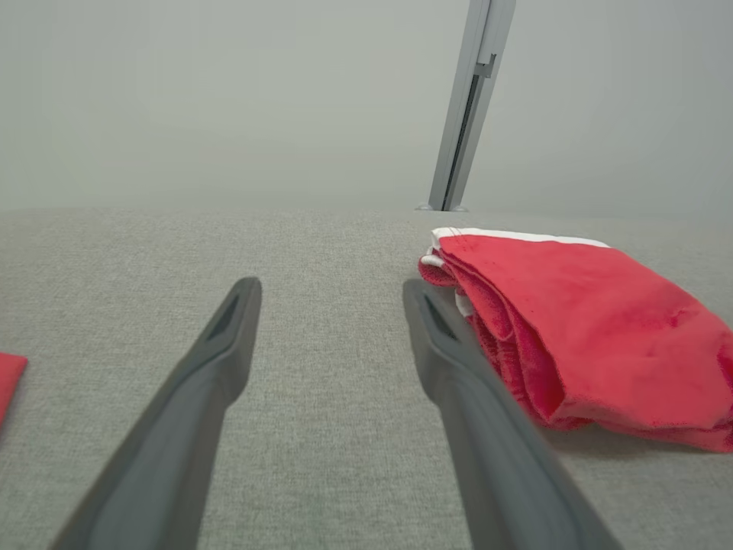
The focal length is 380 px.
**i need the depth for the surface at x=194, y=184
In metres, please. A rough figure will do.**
It's about 0.66 metres away.

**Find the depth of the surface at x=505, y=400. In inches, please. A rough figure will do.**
Depth: 3 inches.

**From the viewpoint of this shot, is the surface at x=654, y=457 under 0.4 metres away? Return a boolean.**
true

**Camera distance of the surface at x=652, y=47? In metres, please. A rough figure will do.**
That's 0.60 metres.

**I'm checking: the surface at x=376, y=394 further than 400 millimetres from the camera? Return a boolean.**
false

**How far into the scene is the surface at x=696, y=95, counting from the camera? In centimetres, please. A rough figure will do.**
It's about 65 centimetres away.

